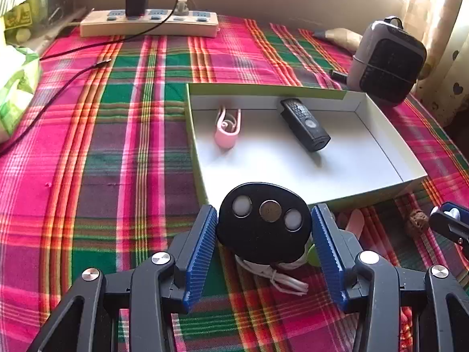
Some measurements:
Input: Between saying the black remote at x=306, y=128 is on the photo's right and saying it is on the photo's left, which is the mistake, the first or the second?
Output: The second.
Input: Dragging the mouse pointer from the black remote to the pink clip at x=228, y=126 in this image, which way would it move, left or right?
Output: Left.
